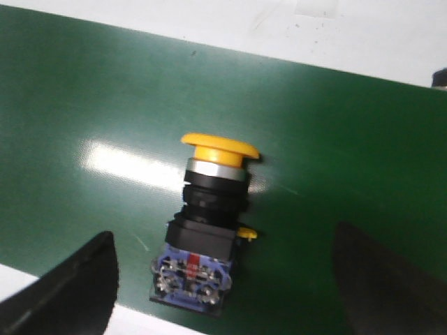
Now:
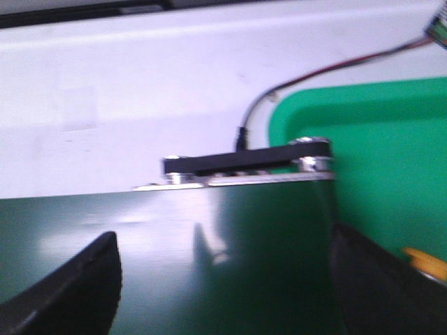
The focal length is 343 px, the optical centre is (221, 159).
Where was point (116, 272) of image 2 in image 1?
on the gripper
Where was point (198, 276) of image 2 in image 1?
out of view
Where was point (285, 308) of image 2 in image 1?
out of view
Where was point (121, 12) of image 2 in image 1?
out of view
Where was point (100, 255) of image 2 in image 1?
on the gripper
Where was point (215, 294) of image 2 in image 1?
out of view
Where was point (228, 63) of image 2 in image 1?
out of view
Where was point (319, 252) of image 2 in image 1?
out of view
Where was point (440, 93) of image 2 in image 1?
out of view
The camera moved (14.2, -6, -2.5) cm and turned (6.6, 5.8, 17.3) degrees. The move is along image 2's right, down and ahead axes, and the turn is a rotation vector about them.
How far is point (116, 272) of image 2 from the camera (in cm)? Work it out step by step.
Same point in image 1: it moves with the camera, so can't triangulate
Depth by eye ≈ 10.7 cm
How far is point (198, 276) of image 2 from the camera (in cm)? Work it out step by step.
Same point in image 1: out of view, so can't triangulate
Depth by eye ≈ 19.8 cm
